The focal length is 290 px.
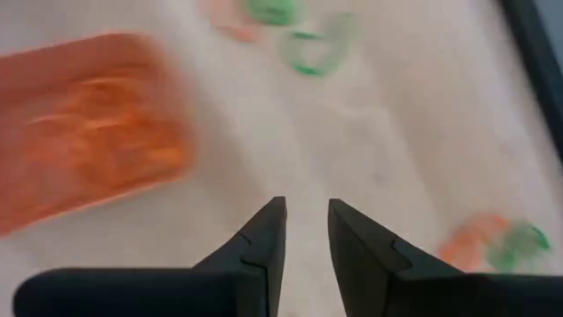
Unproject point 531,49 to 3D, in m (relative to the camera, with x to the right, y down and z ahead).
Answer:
(0.257, -0.112, 0.294)

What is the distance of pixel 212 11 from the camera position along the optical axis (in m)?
0.245

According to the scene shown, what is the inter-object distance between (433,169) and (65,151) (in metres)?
0.329

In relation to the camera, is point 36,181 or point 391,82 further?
point 391,82

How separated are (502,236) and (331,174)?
204 mm

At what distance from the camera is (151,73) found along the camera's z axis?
9.25 inches

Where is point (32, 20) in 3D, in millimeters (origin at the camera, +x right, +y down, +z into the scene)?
(-192, -106, 221)

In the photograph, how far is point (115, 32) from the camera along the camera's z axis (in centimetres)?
23.1

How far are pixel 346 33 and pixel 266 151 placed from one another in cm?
13.3

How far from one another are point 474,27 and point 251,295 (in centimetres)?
35.7

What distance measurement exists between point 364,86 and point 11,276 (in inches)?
13.13

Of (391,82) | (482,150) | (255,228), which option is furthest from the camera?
(482,150)

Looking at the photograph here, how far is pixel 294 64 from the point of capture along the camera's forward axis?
259mm

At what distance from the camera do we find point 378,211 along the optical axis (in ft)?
0.913

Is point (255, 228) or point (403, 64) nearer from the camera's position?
point (255, 228)

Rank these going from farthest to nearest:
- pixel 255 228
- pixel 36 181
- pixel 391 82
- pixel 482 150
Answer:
pixel 482 150 > pixel 391 82 > pixel 36 181 > pixel 255 228

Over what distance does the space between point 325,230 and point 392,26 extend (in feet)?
0.671

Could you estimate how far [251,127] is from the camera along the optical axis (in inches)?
10.00

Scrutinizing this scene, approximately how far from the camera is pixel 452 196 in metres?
0.293

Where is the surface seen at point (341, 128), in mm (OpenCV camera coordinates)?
(56, -28, 269)

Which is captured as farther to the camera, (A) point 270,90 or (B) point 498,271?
(B) point 498,271

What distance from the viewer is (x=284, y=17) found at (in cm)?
25.5

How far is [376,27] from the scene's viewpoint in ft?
0.894
